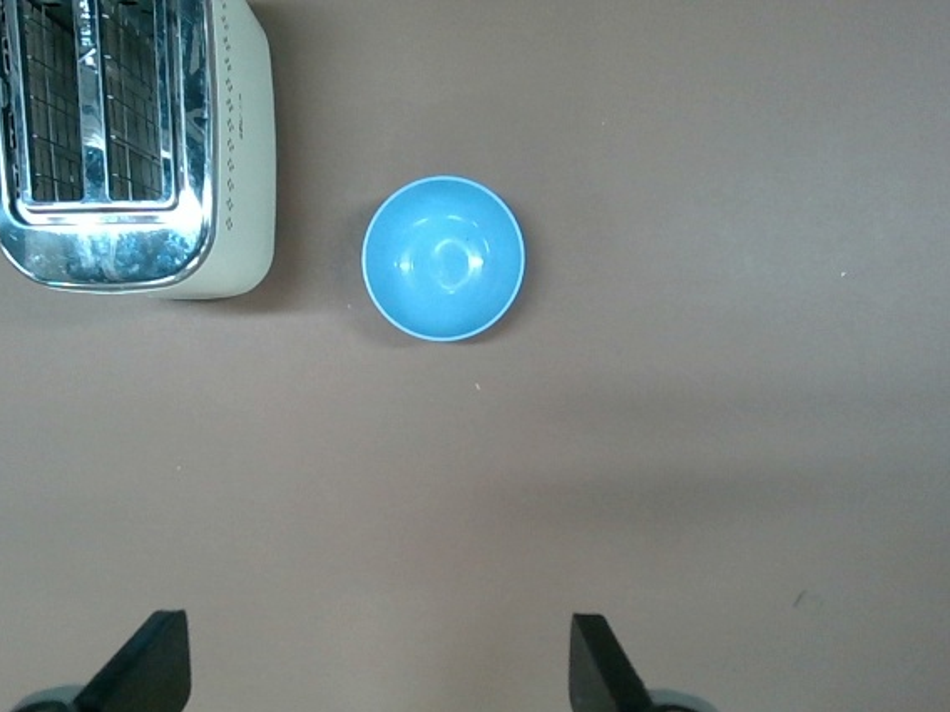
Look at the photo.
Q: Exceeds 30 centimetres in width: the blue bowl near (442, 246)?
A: no
